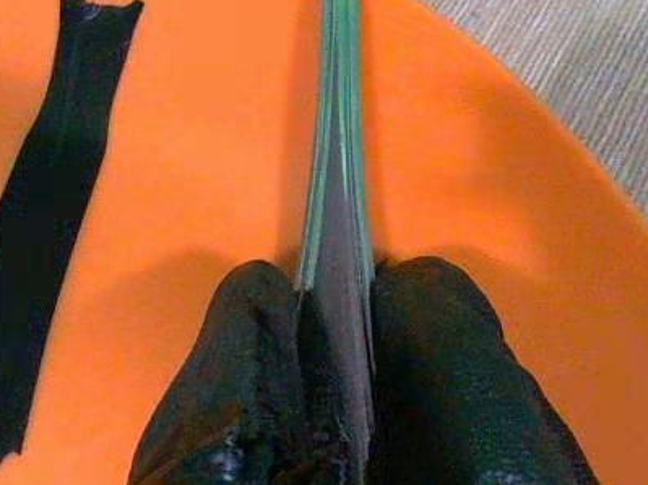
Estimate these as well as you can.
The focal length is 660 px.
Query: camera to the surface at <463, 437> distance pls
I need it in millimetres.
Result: 64 millimetres
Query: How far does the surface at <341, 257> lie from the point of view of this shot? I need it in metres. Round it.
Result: 0.10 metres
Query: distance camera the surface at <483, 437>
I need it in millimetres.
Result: 63 millimetres
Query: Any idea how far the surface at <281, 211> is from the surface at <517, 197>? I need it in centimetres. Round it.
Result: 4 centimetres
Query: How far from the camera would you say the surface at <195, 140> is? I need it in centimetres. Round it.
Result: 12 centimetres
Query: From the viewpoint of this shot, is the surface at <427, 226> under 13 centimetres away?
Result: yes
